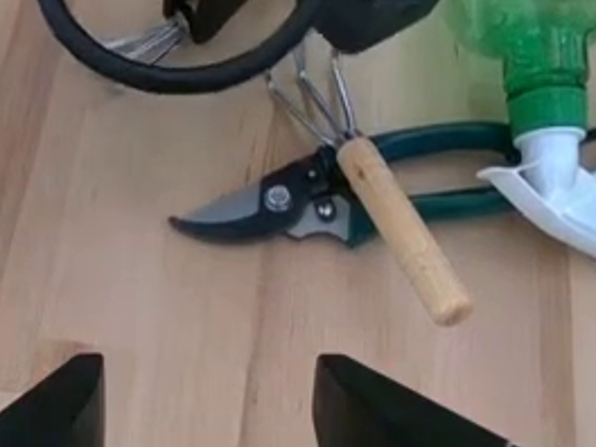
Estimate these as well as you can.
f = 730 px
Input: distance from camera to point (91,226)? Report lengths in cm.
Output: approximately 32.6 centimetres
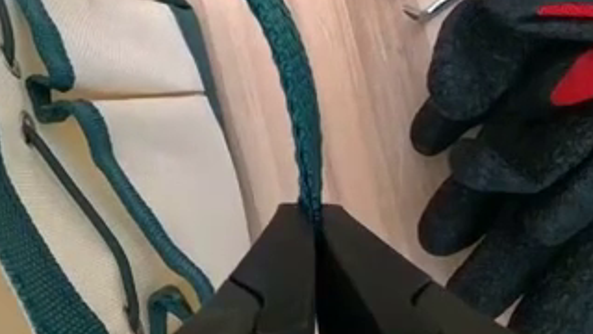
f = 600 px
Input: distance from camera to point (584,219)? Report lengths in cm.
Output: approximately 18.9 centimetres
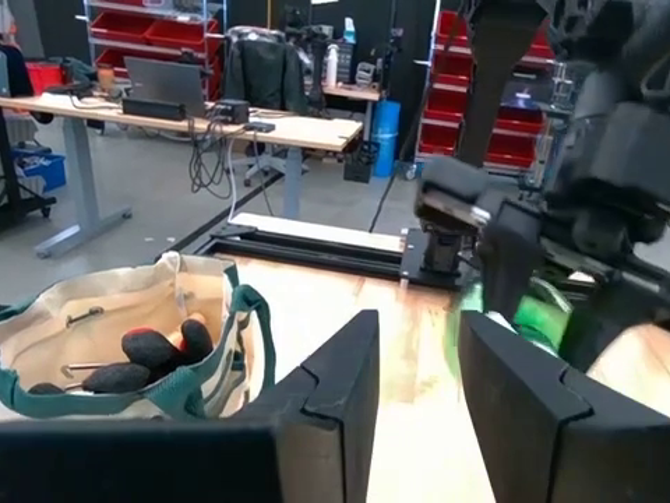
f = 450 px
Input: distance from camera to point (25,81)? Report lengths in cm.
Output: approximately 225.1 centimetres
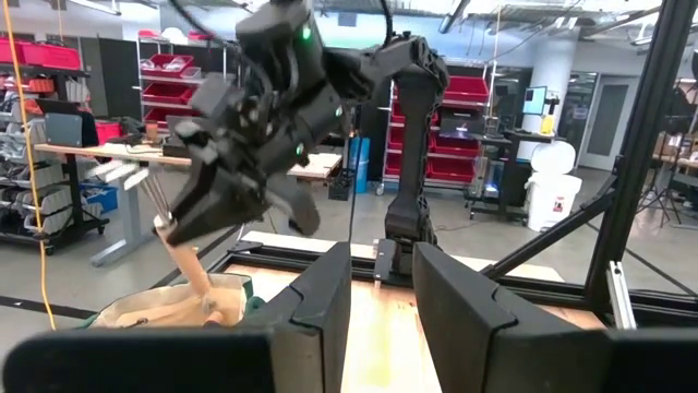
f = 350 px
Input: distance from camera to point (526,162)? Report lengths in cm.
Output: approximately 367.0 centimetres
